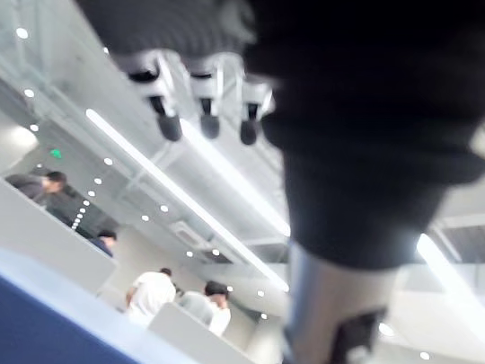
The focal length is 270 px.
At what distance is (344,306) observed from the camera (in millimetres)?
76

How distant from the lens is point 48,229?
95.5 centimetres

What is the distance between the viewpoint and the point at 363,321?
76 millimetres

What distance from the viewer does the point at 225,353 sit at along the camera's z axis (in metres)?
1.244

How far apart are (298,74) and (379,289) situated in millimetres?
60

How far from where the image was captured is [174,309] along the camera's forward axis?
115.6 centimetres

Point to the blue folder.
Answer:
(7, 332)

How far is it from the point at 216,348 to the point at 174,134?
1322 mm

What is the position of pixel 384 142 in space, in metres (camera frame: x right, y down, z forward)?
(0.023, -0.007, 0.045)

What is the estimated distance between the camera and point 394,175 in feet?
0.151

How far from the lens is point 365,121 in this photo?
4.6cm

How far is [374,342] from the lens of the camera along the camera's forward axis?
0.083 m

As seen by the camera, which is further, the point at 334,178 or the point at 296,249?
the point at 296,249

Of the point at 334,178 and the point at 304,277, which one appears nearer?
the point at 334,178

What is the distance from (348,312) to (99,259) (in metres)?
1.143

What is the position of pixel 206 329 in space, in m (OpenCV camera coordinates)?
(-0.167, 0.671, 1.218)

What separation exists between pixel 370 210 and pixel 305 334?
0.058 meters
